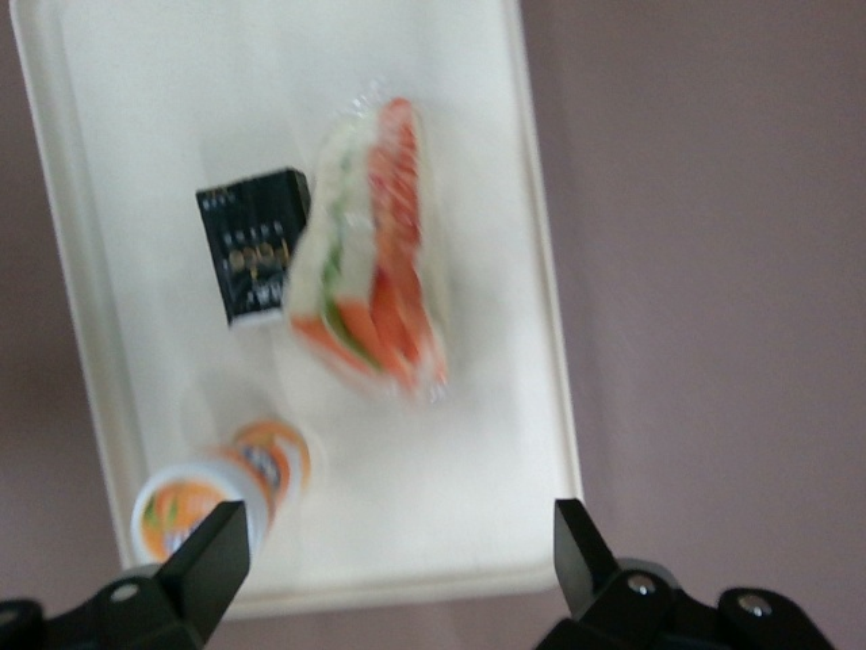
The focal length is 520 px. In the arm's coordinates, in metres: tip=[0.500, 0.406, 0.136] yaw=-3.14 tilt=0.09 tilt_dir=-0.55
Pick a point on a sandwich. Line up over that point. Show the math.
Sandwich: at (372, 271)
Going straight down, the gripper lands at: (442, 402)
Error right in the image ~ -0.017 m
Error up in the image ~ 0.070 m
Image right, in the arm's axes = (cos(yaw), sin(yaw)) = (cos(-3.14), sin(-3.14)) = (-1.000, -0.002)
Image up, in the arm's axes = (-sin(yaw), cos(yaw)) = (0.002, -1.000)
Move = error right * image right + error up * image up = -0.017 * (-1.000, -0.002) + 0.070 * (0.002, -1.000) = (0.017, -0.070) m
New position = tip + move = (0.500, 0.406) + (0.017, -0.070) = (0.517, 0.336) m
Distance to move = sqrt(0.017**2 + (-0.070)**2) = 0.072 m
Already lined up (within 0.02 m)? 0.072 >= 0.02, so no
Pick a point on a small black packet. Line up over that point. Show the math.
Small black packet: at (253, 247)
Going straight down, the gripper lands at: (442, 402)
Error right in the image ~ -0.091 m
Error up in the image ~ 0.086 m
Image right, in the arm's axes = (cos(yaw), sin(yaw)) = (cos(-3.14), sin(-3.14)) = (-1.000, -0.002)
Image up, in the arm's axes = (-sin(yaw), cos(yaw)) = (0.002, -1.000)
Move = error right * image right + error up * image up = -0.091 * (-1.000, -0.002) + 0.086 * (0.002, -1.000) = (0.091, -0.086) m
New position = tip + move = (0.500, 0.406) + (0.091, -0.086) = (0.591, 0.320) m
Distance to move = sqrt(0.091**2 + (-0.086)**2) = 0.125 m
Already lined up (within 0.02 m)? 0.125 >= 0.02, so no
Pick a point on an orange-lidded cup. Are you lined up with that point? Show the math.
Orange-lidded cup: at (215, 488)
Going straight down, the gripper lands at: (442, 402)
Error right in the image ~ -0.089 m
Error up in the image ~ -0.018 m
Image right, in the arm's axes = (cos(yaw), sin(yaw)) = (cos(-3.14), sin(-3.14)) = (-1.000, -0.002)
Image up, in the arm's axes = (-sin(yaw), cos(yaw)) = (0.002, -1.000)
Move = error right * image right + error up * image up = -0.089 * (-1.000, -0.002) + (-0.018) * (0.002, -1.000) = (0.089, 0.018) m
New position = tip + move = (0.500, 0.406) + (0.089, 0.018) = (0.589, 0.424) m
Distance to move = sqrt(0.089**2 + 0.018**2) = 0.091 m
Lined up (within 0.02 m)? 0.091 >= 0.02, so no
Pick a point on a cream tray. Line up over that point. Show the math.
Cream tray: at (164, 81)
Going straight down, the gripper lands at: (442, 402)
Error right in the image ~ -0.151 m
Error up in the image ~ 0.180 m
Image right, in the arm's axes = (cos(yaw), sin(yaw)) = (cos(-3.14), sin(-3.14)) = (-1.000, -0.002)
Image up, in the arm's axes = (-sin(yaw), cos(yaw)) = (0.002, -1.000)
Move = error right * image right + error up * image up = -0.151 * (-1.000, -0.002) + 0.180 * (0.002, -1.000) = (0.151, -0.180) m
New position = tip + move = (0.500, 0.406) + (0.151, -0.180) = (0.651, 0.226) m
Distance to move = sqrt(0.151**2 + (-0.180)**2) = 0.235 m
Already lined up (within 0.02 m)? 0.235 >= 0.02, so no
